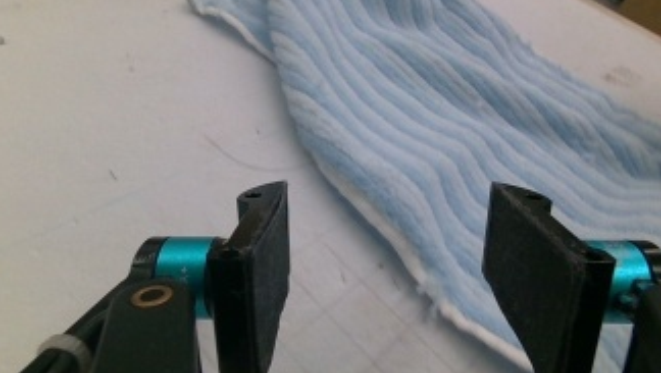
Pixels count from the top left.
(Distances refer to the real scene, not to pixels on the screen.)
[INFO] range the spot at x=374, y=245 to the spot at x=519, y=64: 0.193 m
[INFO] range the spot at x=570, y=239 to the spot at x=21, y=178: 0.177 m
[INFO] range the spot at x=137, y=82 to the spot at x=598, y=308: 0.210 m
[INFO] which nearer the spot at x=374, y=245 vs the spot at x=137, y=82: the spot at x=374, y=245
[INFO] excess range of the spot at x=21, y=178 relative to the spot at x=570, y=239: 0.089 m
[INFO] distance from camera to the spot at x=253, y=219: 0.084 m
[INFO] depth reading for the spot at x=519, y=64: 0.296 m
